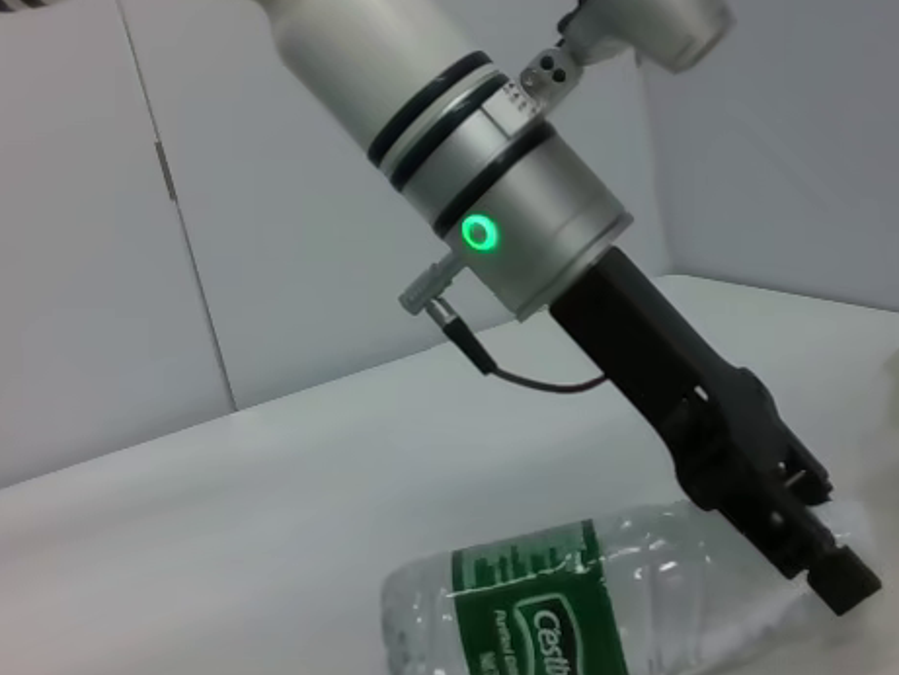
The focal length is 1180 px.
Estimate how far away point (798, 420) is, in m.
0.65
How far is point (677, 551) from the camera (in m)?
0.43
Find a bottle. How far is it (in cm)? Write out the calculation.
Pixel: (638, 599)
Endpoints: (388, 659), (774, 569)
Apparent size = √((774 − 388)² + (659 − 569)²) = 396 px
Physical size ≈ 14.3 cm
Depth = focal length × physical size ÷ apparent size = 1180 × 14.3 ÷ 396 = 42.6 cm
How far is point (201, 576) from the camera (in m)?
0.61
